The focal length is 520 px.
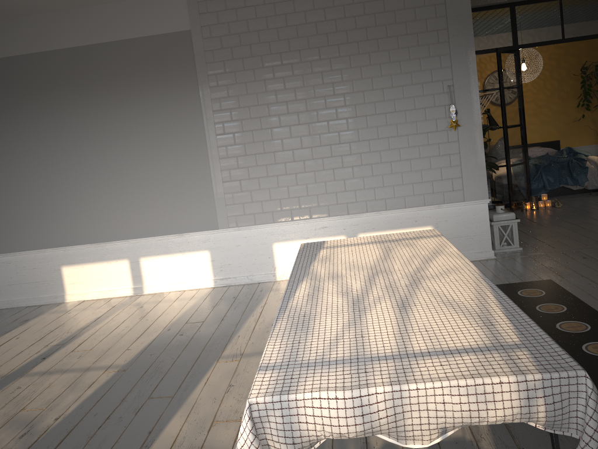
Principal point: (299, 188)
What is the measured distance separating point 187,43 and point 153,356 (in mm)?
3042

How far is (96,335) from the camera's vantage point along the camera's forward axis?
4308 mm

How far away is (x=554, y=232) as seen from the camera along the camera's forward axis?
19.4 ft

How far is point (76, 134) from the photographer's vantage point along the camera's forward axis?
211 inches

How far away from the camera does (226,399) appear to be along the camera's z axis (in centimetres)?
293

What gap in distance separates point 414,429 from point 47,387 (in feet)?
9.82

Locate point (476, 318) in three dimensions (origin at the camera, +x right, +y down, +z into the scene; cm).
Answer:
(55, 40, 160)

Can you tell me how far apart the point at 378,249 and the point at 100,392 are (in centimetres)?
198

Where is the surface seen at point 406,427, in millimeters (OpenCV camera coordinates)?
(260, 575, 1246)

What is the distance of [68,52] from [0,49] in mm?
719

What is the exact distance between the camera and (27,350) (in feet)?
13.7

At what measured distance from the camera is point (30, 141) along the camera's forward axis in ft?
17.8

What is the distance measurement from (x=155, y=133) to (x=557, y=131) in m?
8.24

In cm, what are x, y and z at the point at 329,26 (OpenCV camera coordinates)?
(29, -158, 503)

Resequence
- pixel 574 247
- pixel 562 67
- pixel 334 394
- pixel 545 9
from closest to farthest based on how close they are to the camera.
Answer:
pixel 334 394
pixel 574 247
pixel 545 9
pixel 562 67

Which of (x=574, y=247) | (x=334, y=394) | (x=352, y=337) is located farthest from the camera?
(x=574, y=247)

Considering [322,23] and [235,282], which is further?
[235,282]

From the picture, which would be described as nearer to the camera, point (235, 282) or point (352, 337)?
point (352, 337)

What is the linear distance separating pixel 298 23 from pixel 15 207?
3542 mm

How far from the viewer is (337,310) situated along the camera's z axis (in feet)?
6.03

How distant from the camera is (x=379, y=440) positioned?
7.73 feet

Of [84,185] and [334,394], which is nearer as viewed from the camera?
[334,394]

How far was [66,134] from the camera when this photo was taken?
17.6 ft
